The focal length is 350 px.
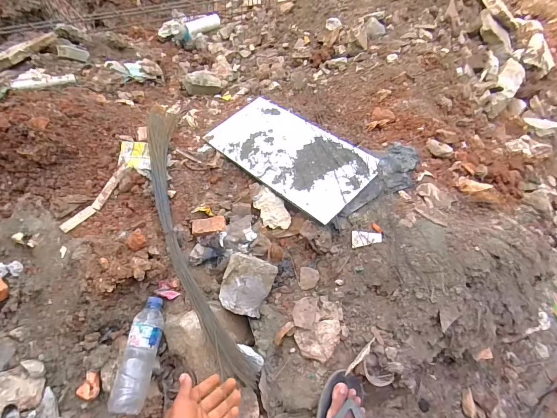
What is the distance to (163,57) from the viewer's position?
1.710m

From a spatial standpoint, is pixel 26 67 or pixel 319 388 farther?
pixel 26 67

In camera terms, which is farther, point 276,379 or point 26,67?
point 26,67

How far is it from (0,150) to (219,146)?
0.570m

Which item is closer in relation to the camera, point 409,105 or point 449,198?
point 449,198

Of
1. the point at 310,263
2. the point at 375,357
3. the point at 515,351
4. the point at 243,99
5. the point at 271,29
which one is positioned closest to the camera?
the point at 375,357

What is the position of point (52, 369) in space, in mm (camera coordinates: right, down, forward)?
(-482, 342, 723)

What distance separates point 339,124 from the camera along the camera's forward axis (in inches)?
43.46

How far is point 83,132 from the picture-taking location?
98.9 cm

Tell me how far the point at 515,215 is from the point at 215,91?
3.795ft

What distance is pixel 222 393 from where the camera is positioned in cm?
59.9

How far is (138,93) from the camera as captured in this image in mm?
1323

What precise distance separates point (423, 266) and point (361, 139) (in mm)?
437

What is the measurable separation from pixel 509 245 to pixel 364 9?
4.148ft

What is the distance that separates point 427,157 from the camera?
3.273 feet

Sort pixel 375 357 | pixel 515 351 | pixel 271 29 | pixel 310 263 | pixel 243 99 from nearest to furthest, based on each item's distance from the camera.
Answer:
pixel 375 357, pixel 310 263, pixel 515 351, pixel 243 99, pixel 271 29

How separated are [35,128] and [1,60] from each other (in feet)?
2.588

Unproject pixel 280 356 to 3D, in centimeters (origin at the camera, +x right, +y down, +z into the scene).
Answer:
(0.4, 34.7, 81.2)

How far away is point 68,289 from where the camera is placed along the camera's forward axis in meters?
0.790

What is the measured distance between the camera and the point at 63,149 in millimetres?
939

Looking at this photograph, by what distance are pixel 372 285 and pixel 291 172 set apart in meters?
0.359

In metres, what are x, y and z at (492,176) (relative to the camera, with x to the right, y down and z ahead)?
(0.631, -0.097, 1.039)

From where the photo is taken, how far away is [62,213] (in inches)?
34.43
